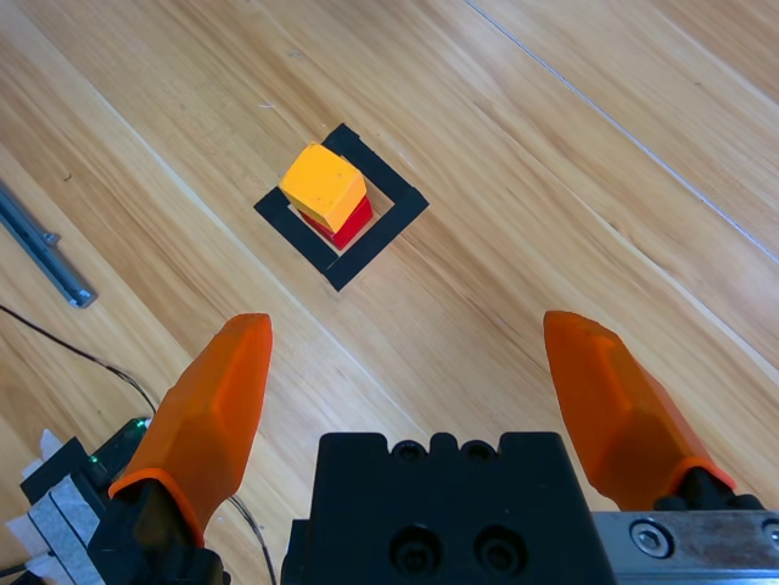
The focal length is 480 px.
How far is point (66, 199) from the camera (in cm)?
40.4
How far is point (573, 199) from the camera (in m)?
0.380
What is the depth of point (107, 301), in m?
0.389
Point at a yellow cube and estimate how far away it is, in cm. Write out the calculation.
Pixel: (323, 183)
Endpoints: (293, 163), (354, 209)
Size in the image = √((354 - 293)² + (209 - 163)²) = 76 px
Actual size ≈ 5.0 cm
Distance from the camera = focal length × actual size / size in the image = 480 × 5.0 / 76 = 31.6 cm
